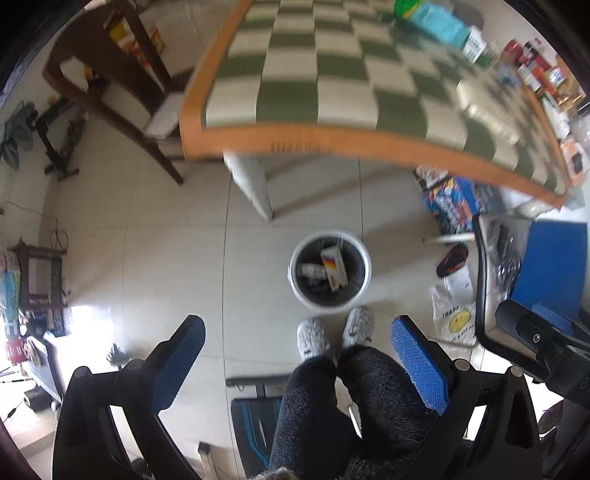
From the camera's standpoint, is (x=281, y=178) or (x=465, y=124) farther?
(x=281, y=178)

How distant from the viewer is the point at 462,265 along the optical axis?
0.908m

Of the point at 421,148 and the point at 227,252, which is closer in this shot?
the point at 421,148

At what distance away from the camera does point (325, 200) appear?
94.5cm

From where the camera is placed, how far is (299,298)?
0.631m

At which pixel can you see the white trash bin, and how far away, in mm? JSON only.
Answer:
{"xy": [328, 271], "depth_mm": 752}

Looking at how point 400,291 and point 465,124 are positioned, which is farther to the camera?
point 400,291

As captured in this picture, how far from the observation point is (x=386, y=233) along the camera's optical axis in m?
0.935

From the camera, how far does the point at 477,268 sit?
0.920 m

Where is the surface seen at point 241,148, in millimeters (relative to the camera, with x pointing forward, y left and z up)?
(256, 69, 128)

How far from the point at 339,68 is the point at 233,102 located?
0.475ft

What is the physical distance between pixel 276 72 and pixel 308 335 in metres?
0.806

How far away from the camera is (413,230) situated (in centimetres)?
94.0

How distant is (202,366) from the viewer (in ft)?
2.779

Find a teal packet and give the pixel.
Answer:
[434,18]

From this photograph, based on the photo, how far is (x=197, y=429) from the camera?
0.797 metres

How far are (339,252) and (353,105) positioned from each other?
57.7 cm

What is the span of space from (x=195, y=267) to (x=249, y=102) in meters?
0.819

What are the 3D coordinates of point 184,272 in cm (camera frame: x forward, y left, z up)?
(89.6, 48.8, -8.9)
